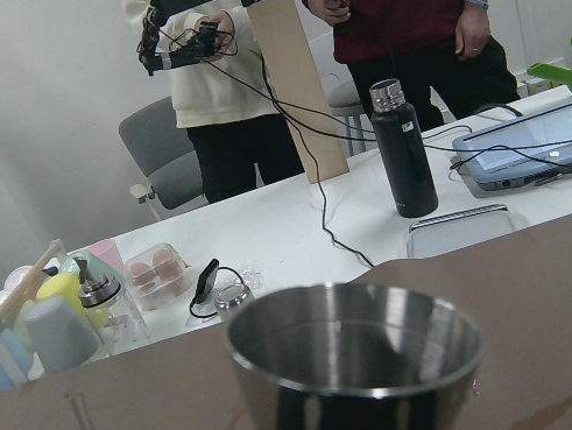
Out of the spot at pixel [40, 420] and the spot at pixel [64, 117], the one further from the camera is the spot at pixel [64, 117].
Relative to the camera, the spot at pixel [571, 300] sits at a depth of 46.4 cm.
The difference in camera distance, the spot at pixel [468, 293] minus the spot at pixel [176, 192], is -168.8 cm.
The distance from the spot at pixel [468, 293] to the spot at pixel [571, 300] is 9.0 cm.
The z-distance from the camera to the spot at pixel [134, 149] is 218.5 cm.
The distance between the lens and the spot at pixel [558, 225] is 56.5 cm.
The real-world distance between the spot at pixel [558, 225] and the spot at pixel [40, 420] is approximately 58.9 cm.
